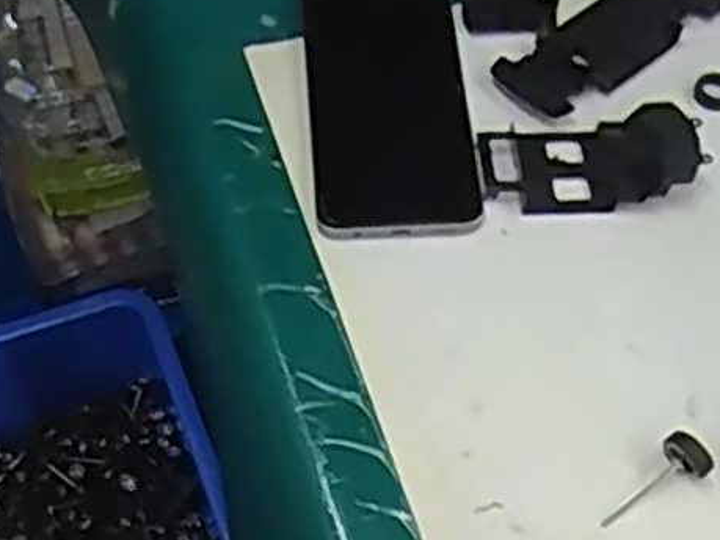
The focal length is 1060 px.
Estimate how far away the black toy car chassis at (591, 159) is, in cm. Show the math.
Edges: (483, 183), (700, 145)
Actual size ≈ 9.9 cm
Size in pixels = √((700 - 483)² + (183 - 145)²) = 220 px
Distance from the camera = focal length × actual size / size in pixels = 1060 × 9.9 / 220 = 47.7 cm
